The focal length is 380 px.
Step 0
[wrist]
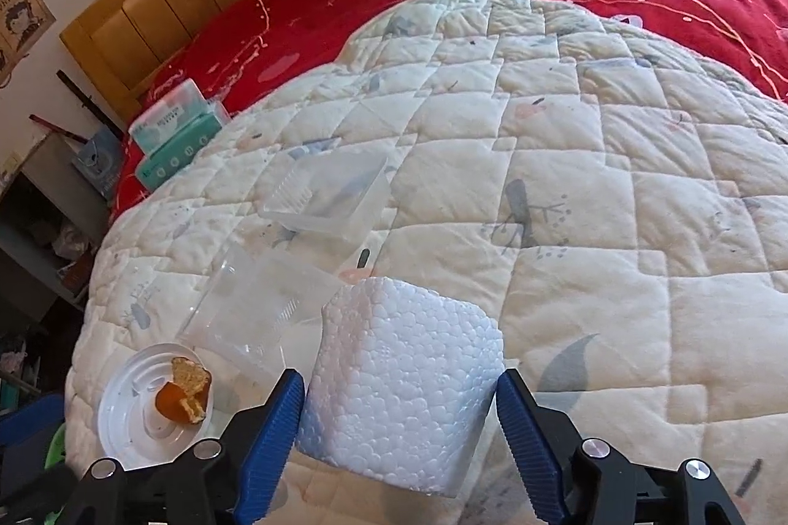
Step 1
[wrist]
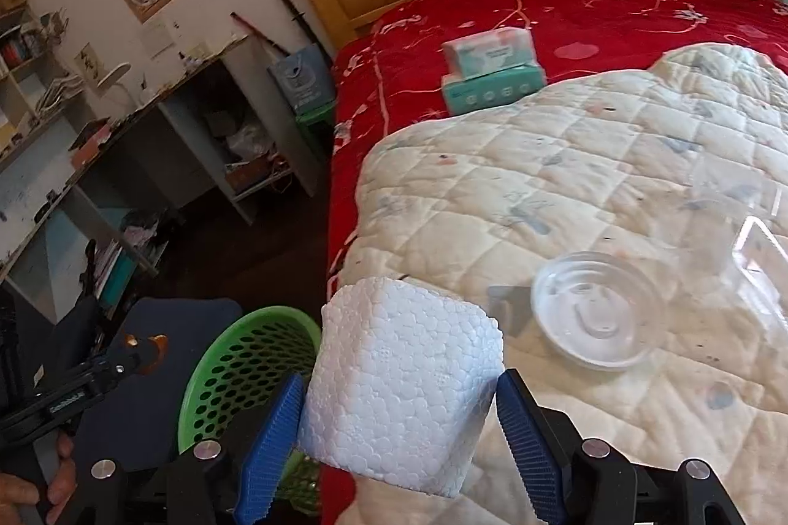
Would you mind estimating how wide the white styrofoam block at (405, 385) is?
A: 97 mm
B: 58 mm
B
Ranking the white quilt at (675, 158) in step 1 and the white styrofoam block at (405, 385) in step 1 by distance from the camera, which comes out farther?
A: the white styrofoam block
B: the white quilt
B
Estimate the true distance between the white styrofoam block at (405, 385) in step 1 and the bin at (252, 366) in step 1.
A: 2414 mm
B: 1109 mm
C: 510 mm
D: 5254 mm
C
